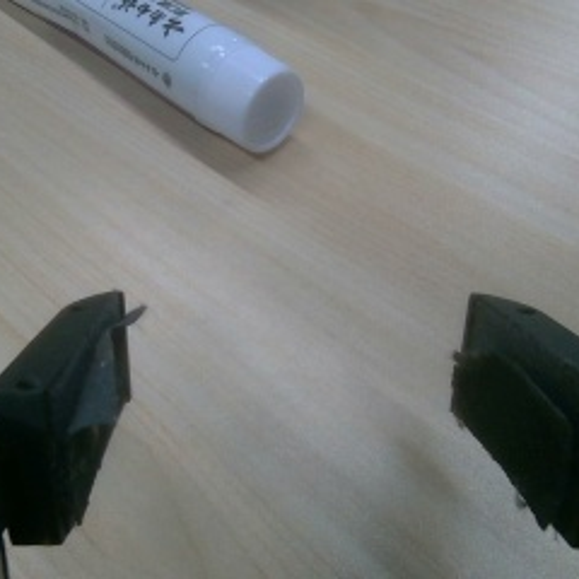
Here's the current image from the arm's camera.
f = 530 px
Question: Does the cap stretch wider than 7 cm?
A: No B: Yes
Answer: A

